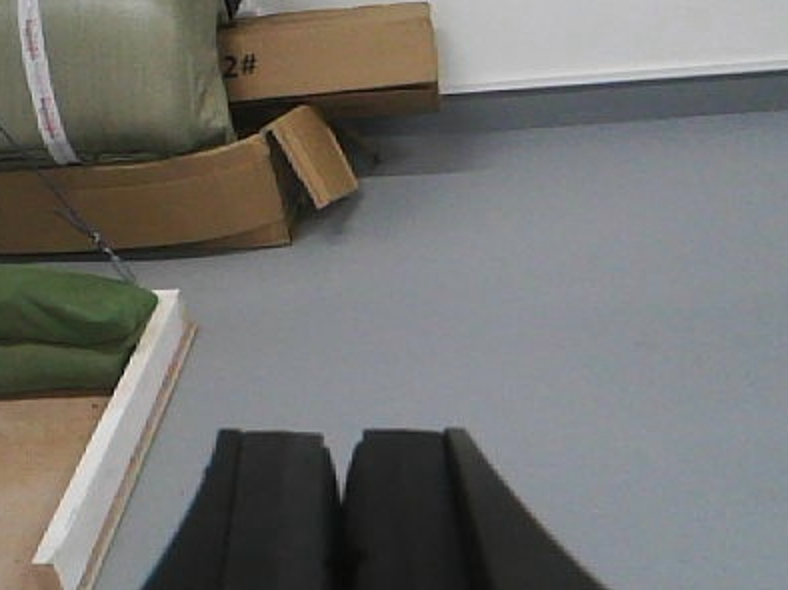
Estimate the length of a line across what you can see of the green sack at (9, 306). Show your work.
Real size ≈ 12.8 cm
Endpoints: (9, 265), (9, 339)
Apparent size = 339 - 265 = 74 px
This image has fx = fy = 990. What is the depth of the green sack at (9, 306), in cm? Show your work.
Depth = focal length × real size / apparent size = 990 × 12.8 / 74 = 171.2 cm
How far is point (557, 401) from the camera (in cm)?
152.3
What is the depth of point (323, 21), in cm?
221.7
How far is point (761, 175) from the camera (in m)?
2.081
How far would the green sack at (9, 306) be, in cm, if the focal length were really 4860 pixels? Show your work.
Depth = focal length × real size / apparent size = 4860 × 12.8 / 74 = 840.6 cm
